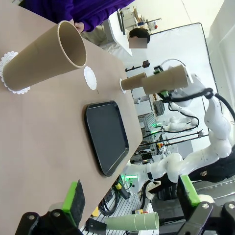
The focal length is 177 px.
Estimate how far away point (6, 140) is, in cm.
25.7
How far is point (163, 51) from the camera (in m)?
3.25
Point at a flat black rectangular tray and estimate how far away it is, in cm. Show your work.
Pixel: (106, 137)
Opposite edges: (98, 103), (116, 167)
Span in the image = sqrt((116 - 98)**2 + (167 - 103)**2) = 66 px
Real span ~ 26.2 cm
Depth = focal length * real span / span in the image = 177 * 26.2 / 66 = 70.3 cm
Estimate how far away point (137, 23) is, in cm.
354.5
